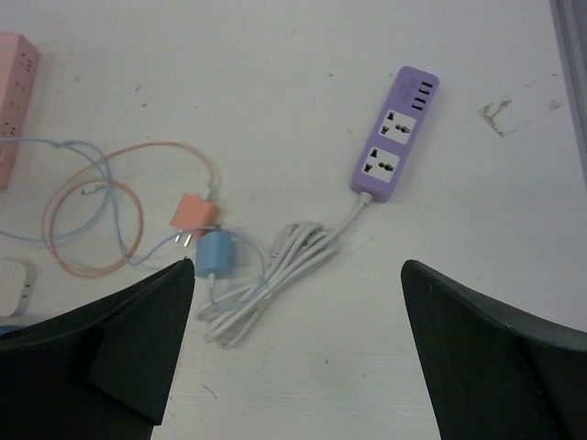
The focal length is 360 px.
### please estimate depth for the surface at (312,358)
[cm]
40

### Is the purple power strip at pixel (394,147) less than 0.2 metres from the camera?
No.

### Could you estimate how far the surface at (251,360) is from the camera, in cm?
40

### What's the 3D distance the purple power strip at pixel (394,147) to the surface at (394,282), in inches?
6

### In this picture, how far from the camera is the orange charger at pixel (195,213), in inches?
16

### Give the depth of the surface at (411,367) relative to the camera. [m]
0.39

